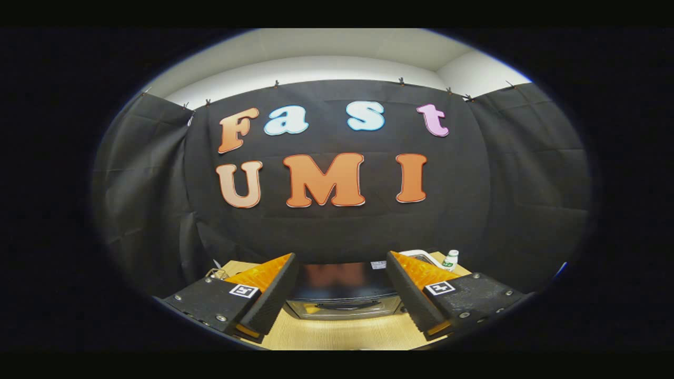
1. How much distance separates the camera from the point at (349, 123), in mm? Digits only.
736
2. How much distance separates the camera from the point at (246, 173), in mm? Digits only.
755
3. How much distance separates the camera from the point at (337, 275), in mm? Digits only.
497
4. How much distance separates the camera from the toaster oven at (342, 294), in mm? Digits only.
394
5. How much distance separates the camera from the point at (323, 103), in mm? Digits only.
720
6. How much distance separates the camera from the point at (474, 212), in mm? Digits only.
802
